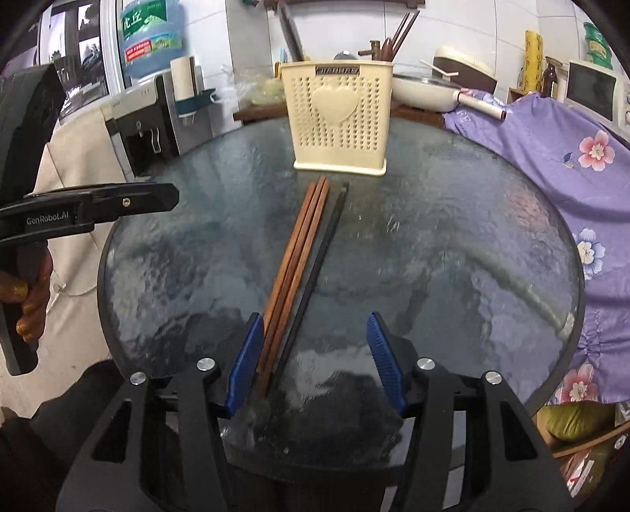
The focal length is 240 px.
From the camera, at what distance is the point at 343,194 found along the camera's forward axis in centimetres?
28.6

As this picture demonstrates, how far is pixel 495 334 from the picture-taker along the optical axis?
142 millimetres

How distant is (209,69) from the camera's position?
72.9 cm

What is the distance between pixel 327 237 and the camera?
231 millimetres

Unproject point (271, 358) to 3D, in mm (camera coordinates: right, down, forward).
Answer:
(-28, 67, 144)

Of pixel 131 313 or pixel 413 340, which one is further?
pixel 131 313

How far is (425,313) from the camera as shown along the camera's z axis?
0.164 m

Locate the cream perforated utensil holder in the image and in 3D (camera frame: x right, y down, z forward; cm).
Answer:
(341, 114), at (3.4, -17.6, 26.9)

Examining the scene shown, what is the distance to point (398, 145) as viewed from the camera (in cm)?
41.3

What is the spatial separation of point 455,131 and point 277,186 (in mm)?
708

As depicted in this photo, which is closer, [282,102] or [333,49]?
[282,102]

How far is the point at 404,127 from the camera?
1.688ft

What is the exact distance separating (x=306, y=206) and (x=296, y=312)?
5.05 inches

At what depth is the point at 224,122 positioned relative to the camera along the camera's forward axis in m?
0.915

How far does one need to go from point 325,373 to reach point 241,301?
0.087m

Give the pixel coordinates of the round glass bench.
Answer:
(453, 236)

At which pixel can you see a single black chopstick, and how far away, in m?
[319,256], 0.213 m

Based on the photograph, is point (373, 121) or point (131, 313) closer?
point (131, 313)

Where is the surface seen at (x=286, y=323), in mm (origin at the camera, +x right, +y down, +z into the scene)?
(-20, 49, 164)

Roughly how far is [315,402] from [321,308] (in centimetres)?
6.9
